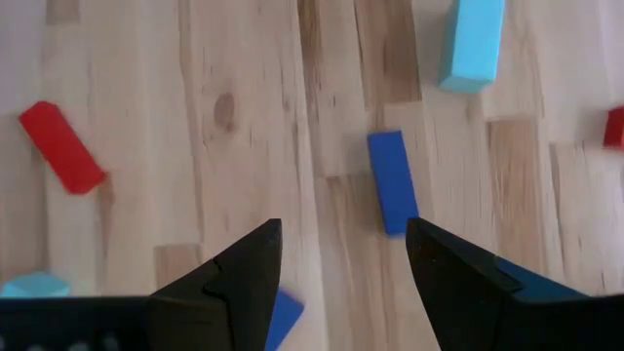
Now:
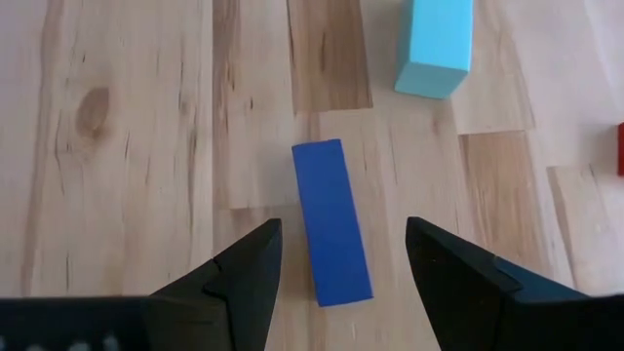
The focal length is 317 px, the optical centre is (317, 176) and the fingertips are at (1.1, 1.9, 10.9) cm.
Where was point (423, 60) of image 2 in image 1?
[462, 68]
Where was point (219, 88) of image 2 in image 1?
[310, 89]
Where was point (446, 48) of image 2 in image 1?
[479, 55]
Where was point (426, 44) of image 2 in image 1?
[465, 52]
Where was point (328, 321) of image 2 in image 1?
[391, 246]
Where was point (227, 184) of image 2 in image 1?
[321, 159]
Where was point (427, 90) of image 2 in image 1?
[463, 88]
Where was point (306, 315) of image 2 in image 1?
[378, 243]
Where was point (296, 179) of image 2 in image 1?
[370, 157]
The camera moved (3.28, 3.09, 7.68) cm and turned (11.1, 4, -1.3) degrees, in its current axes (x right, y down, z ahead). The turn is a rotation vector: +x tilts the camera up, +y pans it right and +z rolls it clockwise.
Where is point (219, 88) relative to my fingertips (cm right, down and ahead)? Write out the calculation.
Match in image 1: (310, 89)
Lens distortion: small
Corrected for the turn = (310, 89) rotated by (-11.1, -4, 1.3) degrees = (290, 152)
Parallax in x = 290 - 219 = 71 px
Pixels from centre = 290 - 317 = -27 px
Depth = (focal length * move right - pixels from centre * move ahead) / parallax = (317 * 3.28 - (-27) * 7.68) / 71 = (1039.76 - (-207.36)) / 71 = 1247.12 / 71 = 17.6 cm
Right of the camera = (x - centre x) * depth / focal length = (219 - 317) * 17.6 / 317 = -5.4 cm
Down from the camera = (y - centre y) * depth / focal length = (88 - 176) * 17.6 / 317 = -4.9 cm
Offset = (right, down, depth) - fingertips = (-5.4, -4.9, 17.6) - (1.1, 1.9, 10.9) = (-6.5, -6.8, 6.7) cm
Between the fingers? no
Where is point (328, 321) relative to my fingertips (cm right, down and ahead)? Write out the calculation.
Match in image 1: (391, 246)
Lens distortion: small
Corrected for the turn = (391, 246) rotated by (-11.1, -4, 1.3) degrees = (370, 314)
Parallax in x = 370 - 328 = 42 px
Pixels from centre = 370 - 317 = 53 px
Depth = (focal length * move right - pixels from centre * move ahead) / parallax = (317 * 3.28 - 53 * 7.68) / 42 = (1039.76 - 407.04) / 42 = 632.72 / 42 = 15.1 cm
Right of the camera = (x - centre x) * depth / focal length = (328 - 317) * 15.1 / 317 = 0.5 cm
Down from the camera = (y - centre y) * depth / focal length = (321 - 176) * 15.1 / 317 = 6.9 cm
Offset = (right, down, depth) - fingertips = (0.5, 6.9, 15.1) - (1.1, 1.9, 10.9) = (-0.6, 5.0, 4.2) cm
Between the fingers? no
